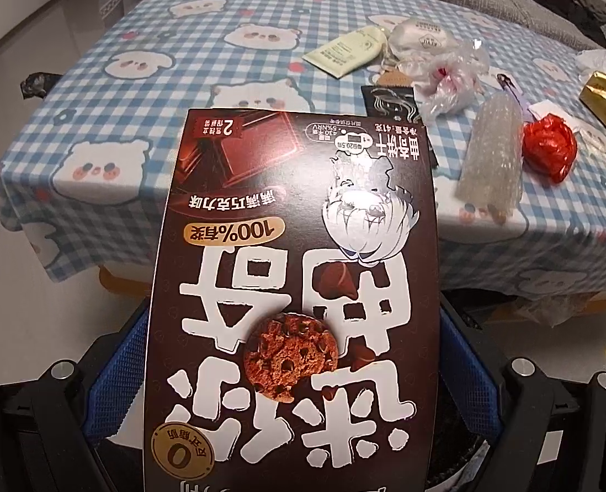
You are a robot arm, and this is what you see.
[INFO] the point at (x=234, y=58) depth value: 34.8 cm
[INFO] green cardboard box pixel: not in view
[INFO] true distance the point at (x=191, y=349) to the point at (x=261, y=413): 2.6 cm
